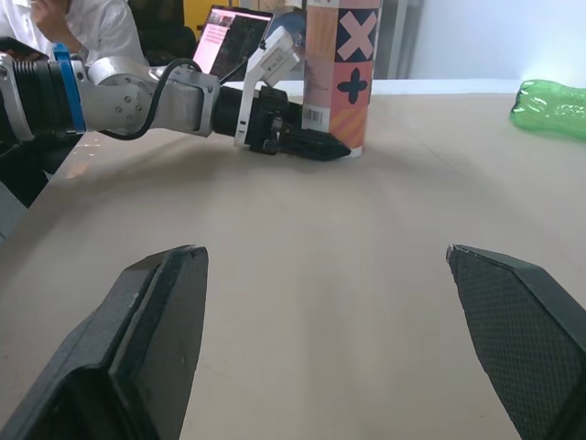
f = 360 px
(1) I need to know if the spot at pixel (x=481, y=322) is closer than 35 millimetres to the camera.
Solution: no
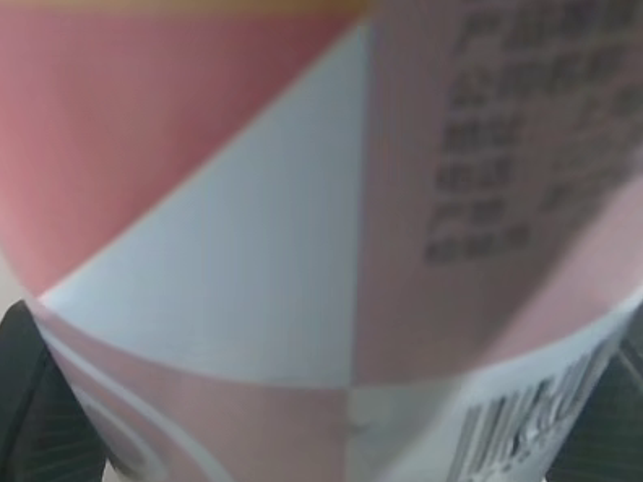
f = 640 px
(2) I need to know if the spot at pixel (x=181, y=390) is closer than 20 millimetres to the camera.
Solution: no
